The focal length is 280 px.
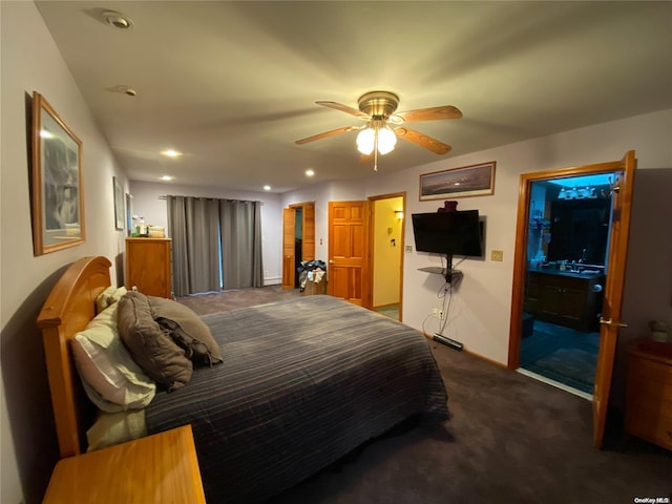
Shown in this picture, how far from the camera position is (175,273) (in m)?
5.77

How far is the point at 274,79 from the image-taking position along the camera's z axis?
5.53ft

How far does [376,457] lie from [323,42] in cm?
245

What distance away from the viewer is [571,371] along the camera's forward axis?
9.84ft

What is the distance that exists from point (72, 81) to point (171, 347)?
66.9 inches

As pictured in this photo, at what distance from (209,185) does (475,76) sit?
5456 millimetres

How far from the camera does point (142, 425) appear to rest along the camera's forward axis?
1214 millimetres

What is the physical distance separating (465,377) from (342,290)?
106 inches

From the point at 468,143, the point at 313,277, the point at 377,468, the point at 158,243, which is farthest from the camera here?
the point at 313,277

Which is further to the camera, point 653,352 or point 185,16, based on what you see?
point 653,352

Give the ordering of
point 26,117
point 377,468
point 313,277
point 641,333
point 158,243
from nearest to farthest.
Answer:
point 26,117 → point 377,468 → point 641,333 → point 158,243 → point 313,277

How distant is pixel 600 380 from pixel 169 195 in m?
6.71

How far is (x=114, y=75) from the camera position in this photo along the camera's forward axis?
167cm

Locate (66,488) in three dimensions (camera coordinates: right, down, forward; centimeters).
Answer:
(-88, 77, 92)

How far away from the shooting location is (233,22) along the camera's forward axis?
48.7 inches

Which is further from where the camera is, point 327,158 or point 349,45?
point 327,158

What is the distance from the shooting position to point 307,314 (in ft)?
8.54

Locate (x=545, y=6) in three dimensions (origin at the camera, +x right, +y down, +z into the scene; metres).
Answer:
(0.85, -0.99, 1.14)

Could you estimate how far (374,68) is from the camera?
1.57 meters

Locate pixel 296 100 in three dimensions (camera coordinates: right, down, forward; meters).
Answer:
(-0.27, -1.06, 1.96)

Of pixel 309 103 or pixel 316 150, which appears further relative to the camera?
pixel 316 150

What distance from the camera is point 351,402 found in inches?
67.6

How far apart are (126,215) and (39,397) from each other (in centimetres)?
362
